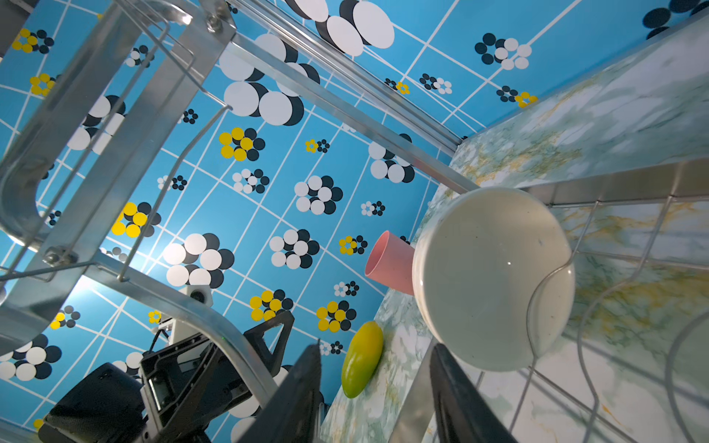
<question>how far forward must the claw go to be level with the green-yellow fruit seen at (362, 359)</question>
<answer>Still 22.4 cm.</answer>
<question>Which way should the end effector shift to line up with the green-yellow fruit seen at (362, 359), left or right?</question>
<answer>I'd say left.</answer>
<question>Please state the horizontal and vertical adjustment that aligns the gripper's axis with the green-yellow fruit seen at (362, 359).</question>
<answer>It's 1.2 cm to the left and 31.6 cm down.</answer>
